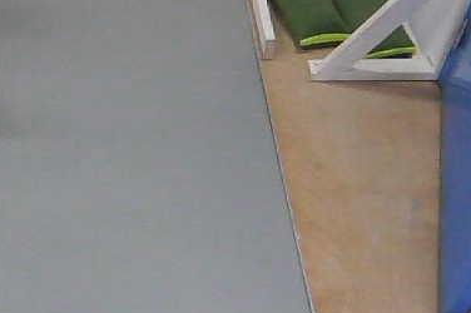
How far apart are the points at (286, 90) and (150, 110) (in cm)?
45.3
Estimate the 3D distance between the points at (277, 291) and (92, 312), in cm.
46.6
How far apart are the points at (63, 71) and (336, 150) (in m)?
0.945
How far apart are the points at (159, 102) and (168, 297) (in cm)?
75.9
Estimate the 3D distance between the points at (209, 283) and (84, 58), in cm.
104.9
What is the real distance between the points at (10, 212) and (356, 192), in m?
0.974
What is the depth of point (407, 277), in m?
1.564
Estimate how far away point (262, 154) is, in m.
1.864
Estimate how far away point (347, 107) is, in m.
1.994
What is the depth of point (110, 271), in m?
1.598
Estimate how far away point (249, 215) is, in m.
1.705
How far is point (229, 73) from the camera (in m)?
2.092
